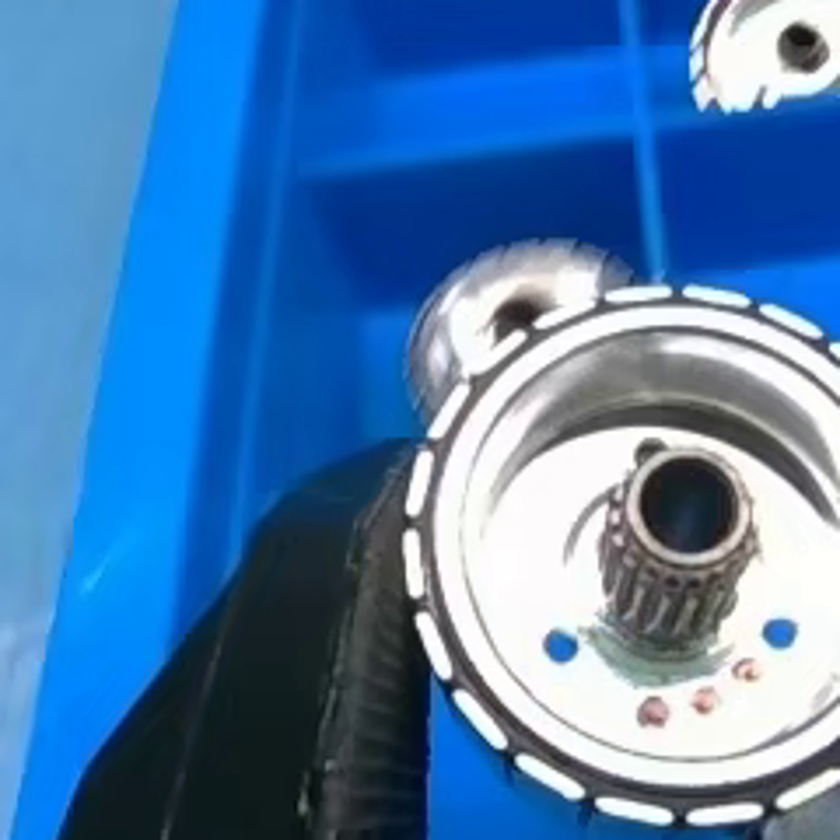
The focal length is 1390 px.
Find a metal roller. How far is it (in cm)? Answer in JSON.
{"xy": [677, 554], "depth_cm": 8.5}
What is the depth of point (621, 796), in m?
0.084
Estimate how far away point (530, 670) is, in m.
0.089
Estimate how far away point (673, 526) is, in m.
0.090
